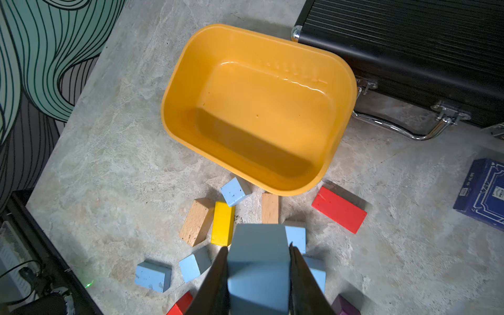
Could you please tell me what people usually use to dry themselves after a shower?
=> A towel
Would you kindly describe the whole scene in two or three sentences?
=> A gripper holds a blue-grey block above a mottled grey surface, where blue, red, yellow and wood-coloured blocks are scattered. An empty yellow tub sits beyond the blocks, beside a black case with a metal handle. A dark blue box is at the right, and wavy green and dark patterned material is at the upper left.
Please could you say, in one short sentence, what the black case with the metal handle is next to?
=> The black case is next to the yellow tub.
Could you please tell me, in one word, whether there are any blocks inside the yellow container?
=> No
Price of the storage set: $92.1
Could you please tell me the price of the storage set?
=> $92.1
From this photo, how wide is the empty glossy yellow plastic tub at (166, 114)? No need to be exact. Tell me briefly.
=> Around 16 centimetres, I'd say.
